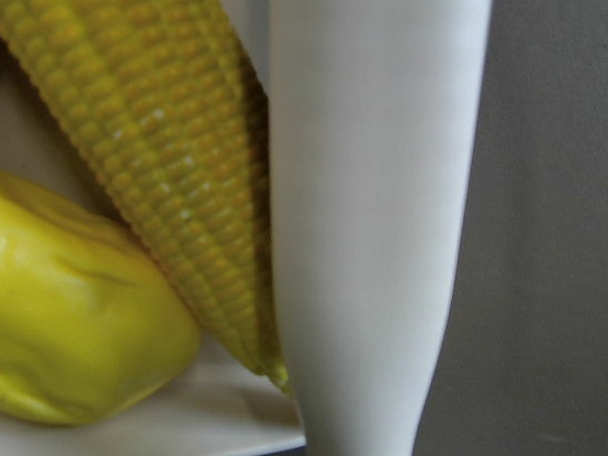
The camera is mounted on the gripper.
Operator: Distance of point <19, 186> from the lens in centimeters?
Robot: 13.8 cm
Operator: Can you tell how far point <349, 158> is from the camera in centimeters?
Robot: 9.1 cm
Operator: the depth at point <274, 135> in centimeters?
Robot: 10.1 cm
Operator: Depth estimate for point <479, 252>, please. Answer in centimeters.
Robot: 17.9 cm
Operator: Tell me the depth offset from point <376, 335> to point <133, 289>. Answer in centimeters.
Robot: 3.3 cm
